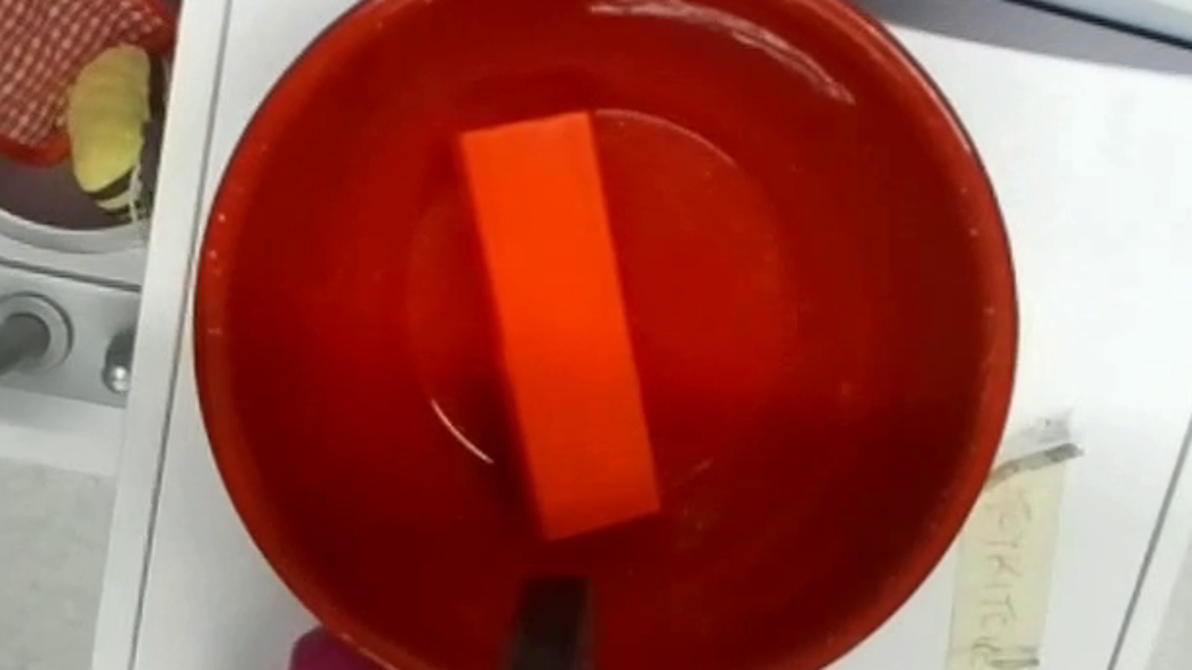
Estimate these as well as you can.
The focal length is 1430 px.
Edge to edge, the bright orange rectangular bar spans 29 millimetres.
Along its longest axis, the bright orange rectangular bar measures 90 millimetres.
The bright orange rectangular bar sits 310 millimetres from the camera.
